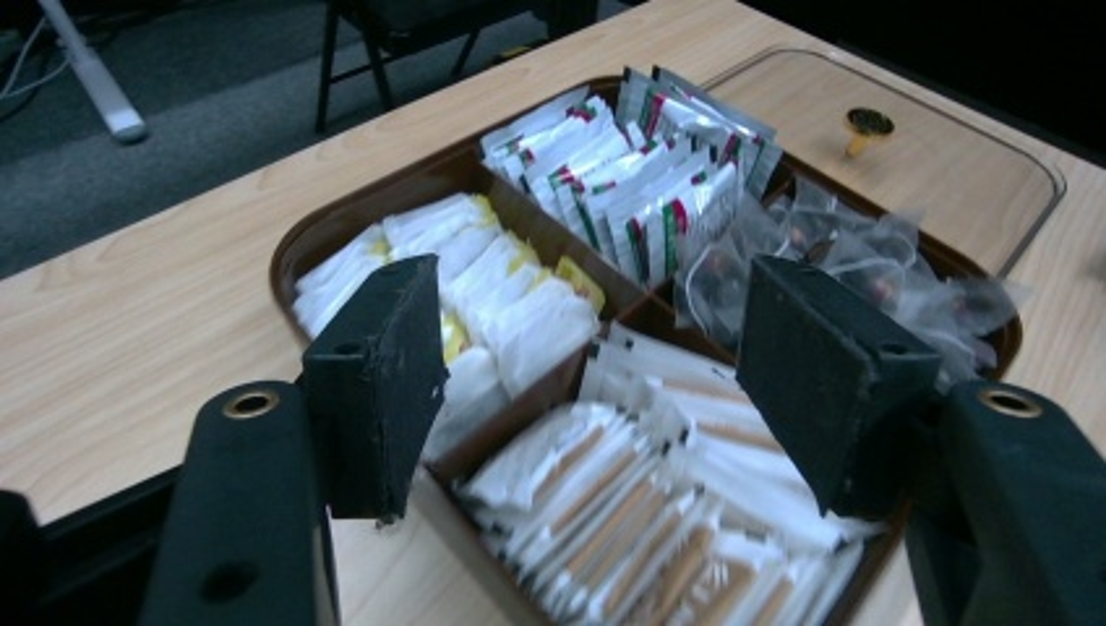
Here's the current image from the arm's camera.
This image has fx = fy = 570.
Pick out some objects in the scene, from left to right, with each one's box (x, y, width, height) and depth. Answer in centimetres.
brown divided tray: [269, 76, 754, 547]; 30.4 cm
clear plastic packet: [459, 402, 162, 109]; 20.1 cm
clear plastic packet: [480, 86, 110, 70]; 30.8 cm
clear plastic packet: [516, 456, 149, 149]; 18.3 cm
clear plastic packet: [584, 488, 128, 135]; 18.7 cm
clear plastic packet: [668, 529, 120, 97]; 18.2 cm
clear plastic packet: [668, 430, 214, 123]; 20.3 cm
small gold cup: [845, 107, 50, 49]; 38.6 cm

